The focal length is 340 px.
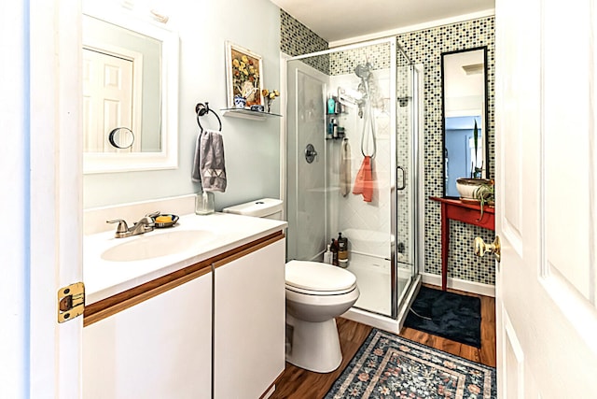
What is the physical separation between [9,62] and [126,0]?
4.57 feet

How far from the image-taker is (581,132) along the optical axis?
0.35m

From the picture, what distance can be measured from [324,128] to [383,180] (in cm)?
69

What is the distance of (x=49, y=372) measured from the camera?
45cm

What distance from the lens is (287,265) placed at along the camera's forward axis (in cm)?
213

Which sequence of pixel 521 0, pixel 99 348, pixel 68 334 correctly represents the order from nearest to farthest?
pixel 68 334
pixel 521 0
pixel 99 348

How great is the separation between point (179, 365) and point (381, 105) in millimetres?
2111

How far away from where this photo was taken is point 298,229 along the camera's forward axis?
277 cm

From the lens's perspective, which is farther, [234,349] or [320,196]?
[320,196]

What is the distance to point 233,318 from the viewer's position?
1.30 metres

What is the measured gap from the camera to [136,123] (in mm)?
1605

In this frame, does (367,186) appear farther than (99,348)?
Yes

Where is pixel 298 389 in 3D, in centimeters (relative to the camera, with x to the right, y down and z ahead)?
(0, 95, 170)

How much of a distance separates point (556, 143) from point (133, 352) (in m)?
1.03

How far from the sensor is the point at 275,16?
98.3 inches

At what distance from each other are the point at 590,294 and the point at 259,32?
2.41 m

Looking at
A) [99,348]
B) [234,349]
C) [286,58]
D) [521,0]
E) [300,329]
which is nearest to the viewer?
[521,0]

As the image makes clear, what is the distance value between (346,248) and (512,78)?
2.25 m

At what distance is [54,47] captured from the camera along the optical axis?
443 mm

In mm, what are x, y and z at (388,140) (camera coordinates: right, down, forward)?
(648, -423, 2441)

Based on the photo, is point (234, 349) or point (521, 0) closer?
point (521, 0)

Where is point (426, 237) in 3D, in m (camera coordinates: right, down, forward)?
(1.16, 0.35, 3.06)

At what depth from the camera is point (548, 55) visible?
45 cm
